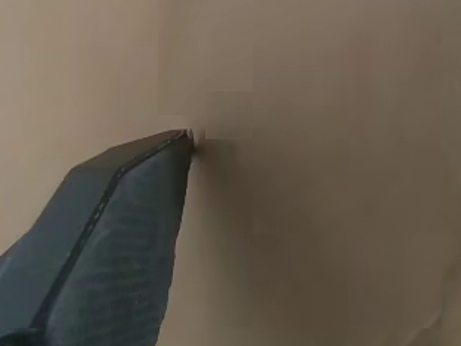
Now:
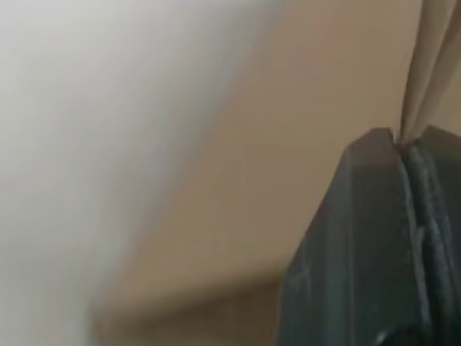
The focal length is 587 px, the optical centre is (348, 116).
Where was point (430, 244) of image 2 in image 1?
on the gripper
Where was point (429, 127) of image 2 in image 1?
moved
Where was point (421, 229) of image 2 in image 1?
on the gripper
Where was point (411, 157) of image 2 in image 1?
on the gripper
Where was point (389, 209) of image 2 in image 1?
on the gripper
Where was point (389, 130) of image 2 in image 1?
moved
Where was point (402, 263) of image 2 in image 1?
on the gripper
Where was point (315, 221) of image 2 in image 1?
on the gripper
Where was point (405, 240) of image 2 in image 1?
on the gripper
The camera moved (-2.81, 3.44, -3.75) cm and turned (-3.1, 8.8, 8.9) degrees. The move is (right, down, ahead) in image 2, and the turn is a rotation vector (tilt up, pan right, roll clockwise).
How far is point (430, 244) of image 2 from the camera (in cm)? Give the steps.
Same point in image 1: it moves with the camera, so can't triangulate
Depth ≈ 6.5 cm
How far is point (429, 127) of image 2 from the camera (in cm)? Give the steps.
Same point in image 1: it moved, so can't triangulate
Depth ≈ 8.7 cm
